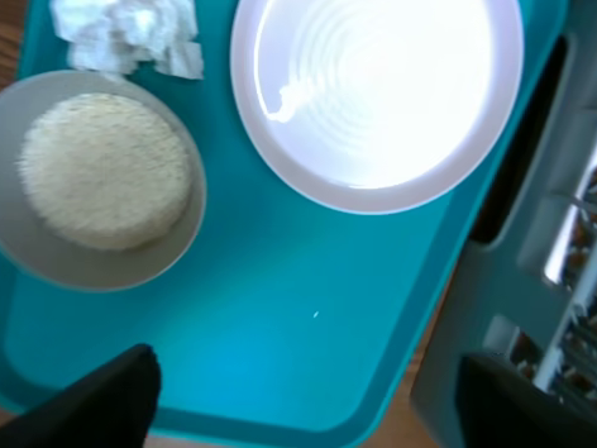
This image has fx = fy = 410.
Give the pixel coordinates of the white plate.
Answer:
<377, 86>
How far does the arm still need to advance before the fingertips are even with the crumpled white napkin in inches? A rough figure will do. Use a full sentence.
Answer:
Counting only the direction the gripper points, the crumpled white napkin is ahead of the jaw tips by 6 inches.
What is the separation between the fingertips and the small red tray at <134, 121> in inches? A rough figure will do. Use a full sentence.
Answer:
I can't tell, because I don't see any small red tray.
